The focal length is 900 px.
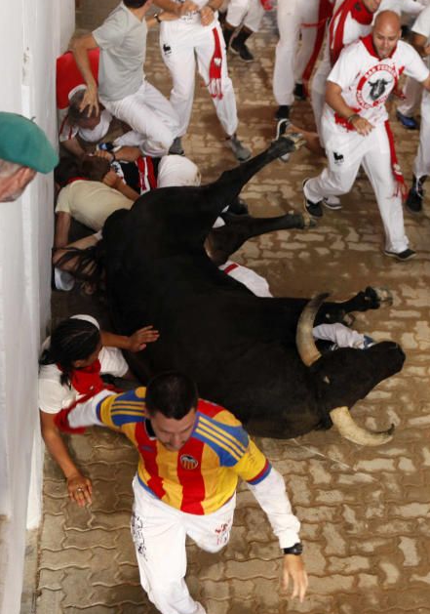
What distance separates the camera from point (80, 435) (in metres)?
5.08

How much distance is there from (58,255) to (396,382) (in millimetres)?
2269

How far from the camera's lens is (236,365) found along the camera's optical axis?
4.68 metres

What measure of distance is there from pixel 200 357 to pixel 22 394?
3.75ft

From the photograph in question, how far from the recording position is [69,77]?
636cm

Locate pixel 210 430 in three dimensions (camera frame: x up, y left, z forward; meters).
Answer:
(-0.47, 0.02, 3.44)

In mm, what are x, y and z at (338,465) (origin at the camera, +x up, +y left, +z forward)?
(-885, -694, 5039)

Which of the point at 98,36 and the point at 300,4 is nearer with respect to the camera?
the point at 98,36

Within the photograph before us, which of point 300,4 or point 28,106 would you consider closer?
point 28,106

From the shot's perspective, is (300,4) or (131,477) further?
(300,4)

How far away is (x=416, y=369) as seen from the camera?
18.7 ft

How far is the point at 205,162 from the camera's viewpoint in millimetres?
7473

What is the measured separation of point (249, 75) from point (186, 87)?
2079 mm

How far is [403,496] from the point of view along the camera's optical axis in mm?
4913

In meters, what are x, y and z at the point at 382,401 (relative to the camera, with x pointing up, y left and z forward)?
(-0.57, -1.01, 5.44)

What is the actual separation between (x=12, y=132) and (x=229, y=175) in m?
3.49

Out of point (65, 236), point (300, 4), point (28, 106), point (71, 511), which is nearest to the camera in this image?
point (28, 106)

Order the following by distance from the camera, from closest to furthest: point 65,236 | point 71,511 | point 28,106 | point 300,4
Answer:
1. point 28,106
2. point 71,511
3. point 65,236
4. point 300,4

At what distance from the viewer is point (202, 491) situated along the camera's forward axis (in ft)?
12.1

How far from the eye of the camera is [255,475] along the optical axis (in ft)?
11.6

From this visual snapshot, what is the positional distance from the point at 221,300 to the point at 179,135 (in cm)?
272

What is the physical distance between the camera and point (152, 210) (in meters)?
5.45

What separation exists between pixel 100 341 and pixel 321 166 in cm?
357
